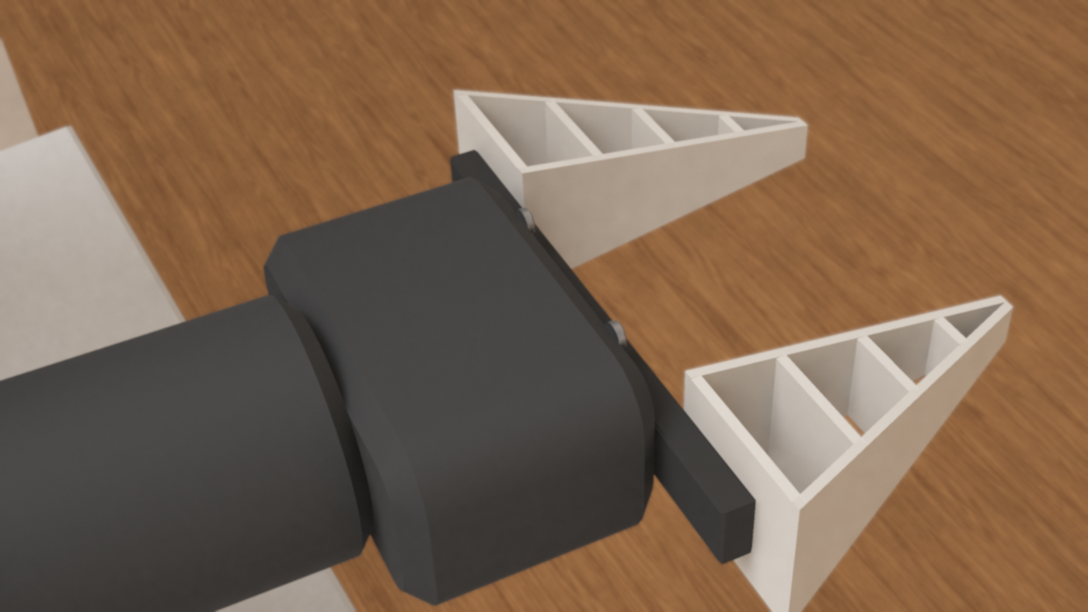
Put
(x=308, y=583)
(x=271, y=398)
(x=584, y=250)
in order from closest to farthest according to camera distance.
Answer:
(x=271, y=398)
(x=584, y=250)
(x=308, y=583)

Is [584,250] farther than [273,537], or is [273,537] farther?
[584,250]

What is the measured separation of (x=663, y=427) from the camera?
232 millimetres

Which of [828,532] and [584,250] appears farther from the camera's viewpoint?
[584,250]

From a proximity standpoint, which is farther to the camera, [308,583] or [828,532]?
[308,583]

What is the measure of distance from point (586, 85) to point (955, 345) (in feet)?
5.710

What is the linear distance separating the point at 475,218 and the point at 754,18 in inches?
73.00

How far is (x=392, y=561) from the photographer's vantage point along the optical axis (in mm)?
231

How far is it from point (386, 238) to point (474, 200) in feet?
0.058

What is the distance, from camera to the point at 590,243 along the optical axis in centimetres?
29.0

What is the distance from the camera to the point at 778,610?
0.226 meters

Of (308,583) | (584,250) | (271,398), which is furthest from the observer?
(308,583)

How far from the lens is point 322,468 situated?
22.2cm

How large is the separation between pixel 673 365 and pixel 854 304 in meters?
0.224

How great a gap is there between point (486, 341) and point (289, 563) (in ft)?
0.149

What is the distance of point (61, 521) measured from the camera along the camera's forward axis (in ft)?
0.688

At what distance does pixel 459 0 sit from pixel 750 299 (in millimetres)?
693

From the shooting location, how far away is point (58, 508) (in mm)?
210

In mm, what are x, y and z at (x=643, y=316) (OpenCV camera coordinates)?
(112, 12, 1674)

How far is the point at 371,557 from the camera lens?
1.469 metres

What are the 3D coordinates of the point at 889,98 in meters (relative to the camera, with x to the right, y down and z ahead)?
(0.445, -0.268, 1.916)

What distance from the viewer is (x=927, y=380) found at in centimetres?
23.5

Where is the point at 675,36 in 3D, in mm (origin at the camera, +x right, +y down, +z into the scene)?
(179, -368, 2025)
